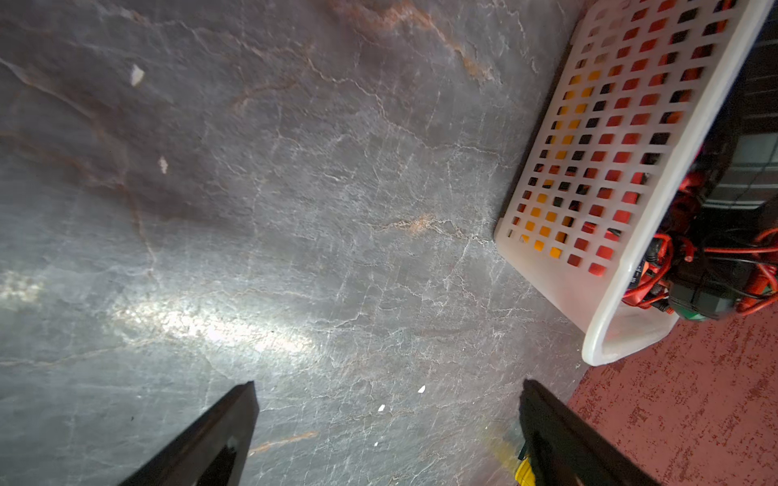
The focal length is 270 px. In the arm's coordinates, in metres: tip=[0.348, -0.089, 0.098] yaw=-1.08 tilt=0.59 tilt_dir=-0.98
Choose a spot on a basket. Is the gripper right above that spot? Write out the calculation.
Basket: pixel (657, 54)
Spot straight below the gripper: (305, 280)
Error right in the picture: about 0.194 m
Error up in the picture: about 0.113 m
Picture right, in the arm's axes = (cos(yaw), sin(yaw)) = (cos(-1.08), sin(-1.08)) = (0.471, -0.882)
Picture up, in the arm's axes = (-sin(yaw), cos(yaw)) = (0.882, 0.471)
Move = error right * picture right + error up * picture up = 0.194 * (0.471, -0.882) + 0.113 * (0.882, 0.471) = (0.191, -0.118) m
Goal = tip + move = (0.348, -0.089) + (0.191, -0.118) = (0.539, -0.207) m
Distance to move = sqrt(0.191^2 + (-0.118)^2) = 0.225 m
Lined up (within 0.02 m)? 0.225 >= 0.02, so no
